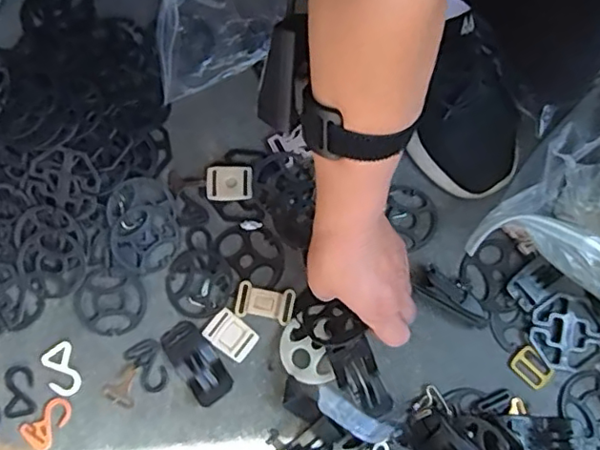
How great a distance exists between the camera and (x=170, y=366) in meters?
0.51

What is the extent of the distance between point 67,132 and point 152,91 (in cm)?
8.9

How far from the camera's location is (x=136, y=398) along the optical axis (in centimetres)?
50.7

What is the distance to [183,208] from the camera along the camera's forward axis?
0.54 m

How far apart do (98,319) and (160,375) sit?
0.07 metres

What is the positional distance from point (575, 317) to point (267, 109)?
322mm

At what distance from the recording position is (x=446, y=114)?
49.3 centimetres

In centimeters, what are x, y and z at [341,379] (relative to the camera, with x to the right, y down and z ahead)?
(3.3, 12.1, 46.6)

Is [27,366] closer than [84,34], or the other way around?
[27,366]

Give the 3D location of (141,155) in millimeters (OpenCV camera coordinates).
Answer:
(-143, -62, 538)

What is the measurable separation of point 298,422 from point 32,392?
22.7cm

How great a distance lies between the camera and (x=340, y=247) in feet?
1.38

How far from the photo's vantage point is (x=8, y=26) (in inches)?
22.76

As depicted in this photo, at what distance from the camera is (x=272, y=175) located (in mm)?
535

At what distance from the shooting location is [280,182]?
0.53 meters

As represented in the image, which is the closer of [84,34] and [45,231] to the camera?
[45,231]

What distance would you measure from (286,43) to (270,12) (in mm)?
222

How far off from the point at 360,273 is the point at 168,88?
0.26 m

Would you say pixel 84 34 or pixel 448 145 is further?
pixel 84 34

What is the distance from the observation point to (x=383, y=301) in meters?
0.44

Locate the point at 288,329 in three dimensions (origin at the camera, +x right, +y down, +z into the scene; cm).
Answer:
(-1.0, 8.9, 50.5)
